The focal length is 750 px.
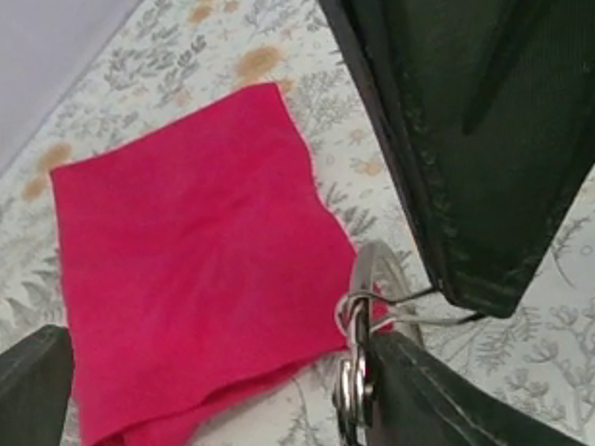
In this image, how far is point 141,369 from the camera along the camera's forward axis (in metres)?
0.47

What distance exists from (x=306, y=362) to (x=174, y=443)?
93 millimetres

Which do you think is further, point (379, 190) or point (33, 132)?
point (33, 132)

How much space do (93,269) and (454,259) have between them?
0.47m

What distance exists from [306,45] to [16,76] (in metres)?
0.32

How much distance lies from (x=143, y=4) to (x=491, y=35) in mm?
796

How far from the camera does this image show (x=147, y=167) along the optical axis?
2.041ft

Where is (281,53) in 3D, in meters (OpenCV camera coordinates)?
(-0.016, -0.154, 0.692)

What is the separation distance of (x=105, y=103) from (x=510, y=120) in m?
0.67

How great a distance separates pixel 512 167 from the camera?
0.13m

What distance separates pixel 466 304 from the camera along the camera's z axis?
139 millimetres

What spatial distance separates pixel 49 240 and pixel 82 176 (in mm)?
62

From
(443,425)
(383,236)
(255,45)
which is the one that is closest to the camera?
(443,425)

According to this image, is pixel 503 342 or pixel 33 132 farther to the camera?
pixel 33 132

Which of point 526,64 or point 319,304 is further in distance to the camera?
point 319,304

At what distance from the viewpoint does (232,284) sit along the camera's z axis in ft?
1.62

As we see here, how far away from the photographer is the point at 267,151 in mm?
582

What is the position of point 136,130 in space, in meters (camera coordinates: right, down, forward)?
(-0.152, -0.087, 0.699)

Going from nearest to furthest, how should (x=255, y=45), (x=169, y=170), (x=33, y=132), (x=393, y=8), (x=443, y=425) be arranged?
(x=443, y=425)
(x=393, y=8)
(x=169, y=170)
(x=255, y=45)
(x=33, y=132)

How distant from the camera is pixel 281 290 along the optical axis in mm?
477

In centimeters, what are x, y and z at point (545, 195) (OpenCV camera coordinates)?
(4.3, -0.5, 13.6)

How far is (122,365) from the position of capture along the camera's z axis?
479mm

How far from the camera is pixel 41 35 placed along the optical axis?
0.80m
